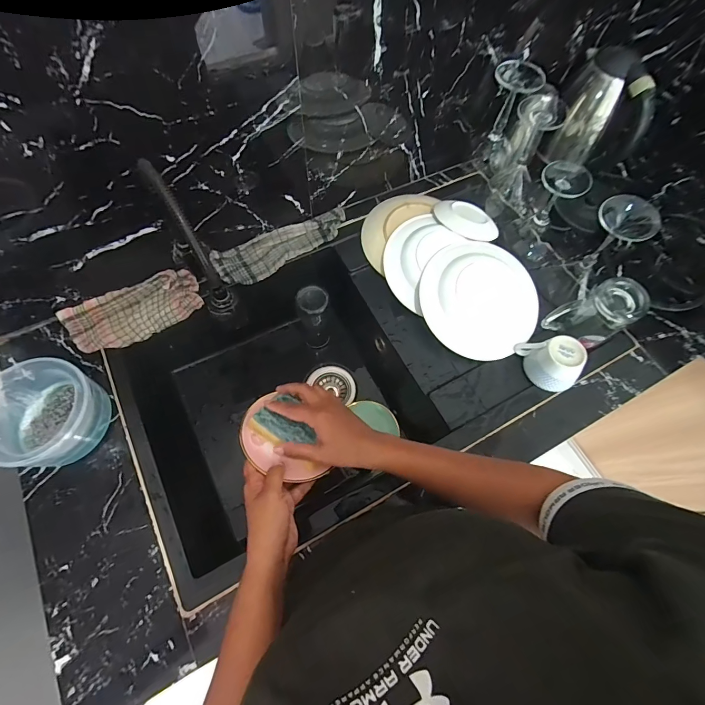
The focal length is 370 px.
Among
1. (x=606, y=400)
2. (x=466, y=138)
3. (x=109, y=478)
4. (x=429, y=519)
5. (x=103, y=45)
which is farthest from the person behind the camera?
(x=466, y=138)

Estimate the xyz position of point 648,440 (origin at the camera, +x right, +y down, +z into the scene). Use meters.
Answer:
(0.835, 0.249, 1.038)

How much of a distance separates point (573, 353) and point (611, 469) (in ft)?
2.88

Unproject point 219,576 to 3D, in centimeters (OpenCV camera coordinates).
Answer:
(-18.7, 31.7, 52.1)

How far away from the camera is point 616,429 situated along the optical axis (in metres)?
1.12

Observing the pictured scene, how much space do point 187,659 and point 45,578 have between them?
0.23 meters

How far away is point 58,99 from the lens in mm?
412

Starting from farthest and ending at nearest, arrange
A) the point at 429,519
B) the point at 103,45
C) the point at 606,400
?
the point at 606,400 > the point at 103,45 > the point at 429,519

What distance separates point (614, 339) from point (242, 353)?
78.9cm

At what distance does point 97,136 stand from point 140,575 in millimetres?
582

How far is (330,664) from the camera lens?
0.754 feet

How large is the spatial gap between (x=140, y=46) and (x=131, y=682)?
2.488ft

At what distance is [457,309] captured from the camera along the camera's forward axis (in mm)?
651

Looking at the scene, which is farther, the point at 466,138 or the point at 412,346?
the point at 466,138

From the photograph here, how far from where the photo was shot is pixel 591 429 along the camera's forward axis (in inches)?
47.46

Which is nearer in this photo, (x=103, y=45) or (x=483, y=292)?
(x=103, y=45)

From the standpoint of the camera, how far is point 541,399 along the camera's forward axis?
633 mm

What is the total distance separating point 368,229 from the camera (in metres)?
0.75

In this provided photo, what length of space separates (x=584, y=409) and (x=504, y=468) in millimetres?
310

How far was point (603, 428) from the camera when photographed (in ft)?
3.81

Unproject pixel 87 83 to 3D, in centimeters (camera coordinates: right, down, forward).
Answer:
(-29.7, -30.2, 41.3)

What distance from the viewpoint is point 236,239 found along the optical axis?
0.72 m

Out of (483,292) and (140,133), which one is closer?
(140,133)
